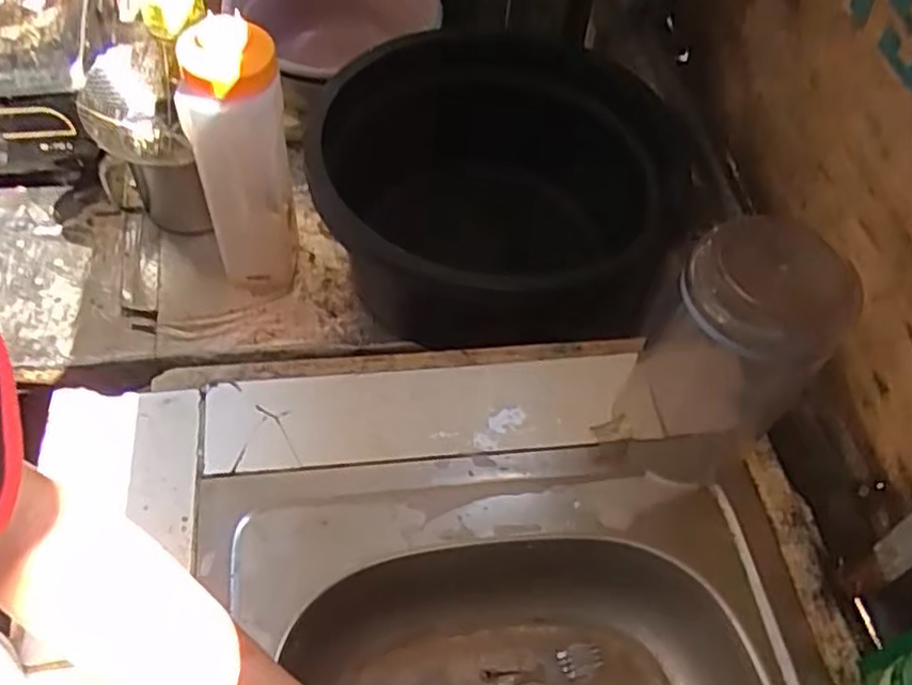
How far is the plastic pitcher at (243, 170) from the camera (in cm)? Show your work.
Edge pixels: (223, 13), (252, 292)
True size: about 32.0 cm
Size in the image = sqrt((252 - 223)^2 + (292 - 13)^2) = 281 px
Focal length: about 730 px
Distance from the camera = focal length * true size / size in the image = 730 * 32.0 / 281 = 83.1 cm
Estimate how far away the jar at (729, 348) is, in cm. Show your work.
Edge pixels: (807, 226), (644, 474)
True size: about 22.7 cm
Size in the image = sqrt((807 - 644)^2 + (474 - 226)^2) = 297 px
Distance from the camera = focal length * true size / size in the image = 730 * 22.7 / 297 = 55.8 cm
